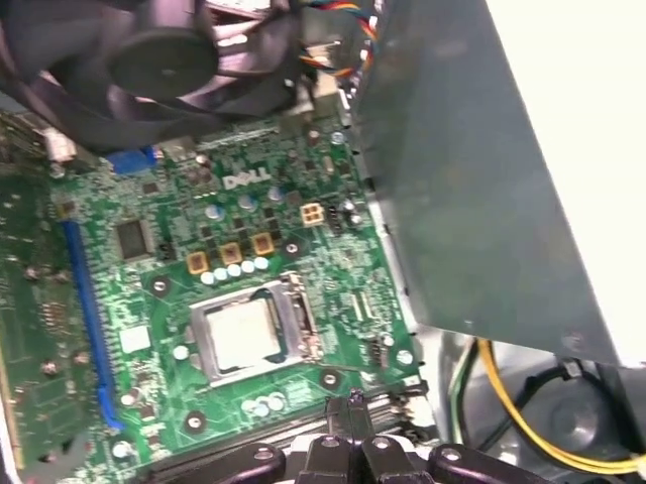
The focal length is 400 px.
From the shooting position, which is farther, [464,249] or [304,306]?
[304,306]

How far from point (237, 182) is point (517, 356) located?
196 mm

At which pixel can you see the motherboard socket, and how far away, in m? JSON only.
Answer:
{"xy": [295, 321], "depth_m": 0.216}

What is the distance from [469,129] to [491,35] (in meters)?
0.028

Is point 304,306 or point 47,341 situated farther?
point 304,306

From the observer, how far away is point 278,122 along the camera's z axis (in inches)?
8.42

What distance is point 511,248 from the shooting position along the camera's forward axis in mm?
117

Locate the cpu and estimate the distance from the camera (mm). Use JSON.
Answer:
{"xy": [243, 334], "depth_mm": 214}

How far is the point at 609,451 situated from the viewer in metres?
0.232

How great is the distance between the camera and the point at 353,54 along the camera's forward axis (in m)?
0.196

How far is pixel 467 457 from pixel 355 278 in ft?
0.437

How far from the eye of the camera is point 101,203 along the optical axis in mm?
222

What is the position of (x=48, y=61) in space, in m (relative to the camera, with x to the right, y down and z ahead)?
(-0.085, -0.058, 0.122)

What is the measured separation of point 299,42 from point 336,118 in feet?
0.328

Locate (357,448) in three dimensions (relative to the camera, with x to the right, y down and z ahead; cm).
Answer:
(1.0, 5.8, 11.4)

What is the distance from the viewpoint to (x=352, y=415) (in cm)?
14.1

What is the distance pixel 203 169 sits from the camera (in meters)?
0.223

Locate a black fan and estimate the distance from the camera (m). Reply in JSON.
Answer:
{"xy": [163, 61], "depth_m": 0.128}

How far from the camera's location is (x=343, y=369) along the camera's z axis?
0.724ft

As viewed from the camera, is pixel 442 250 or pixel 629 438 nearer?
pixel 442 250

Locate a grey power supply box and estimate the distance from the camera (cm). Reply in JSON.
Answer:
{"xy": [485, 171], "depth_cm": 11.9}
